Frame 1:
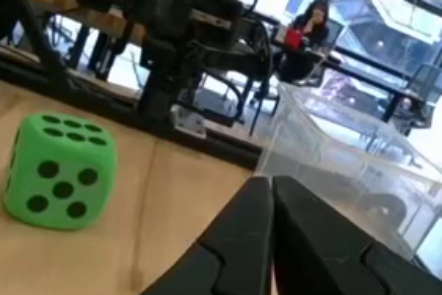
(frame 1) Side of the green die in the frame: left.
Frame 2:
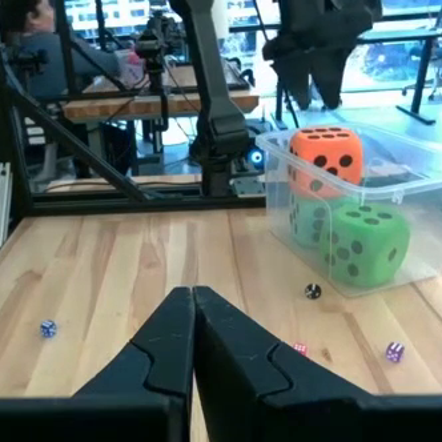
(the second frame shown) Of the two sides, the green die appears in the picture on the right.
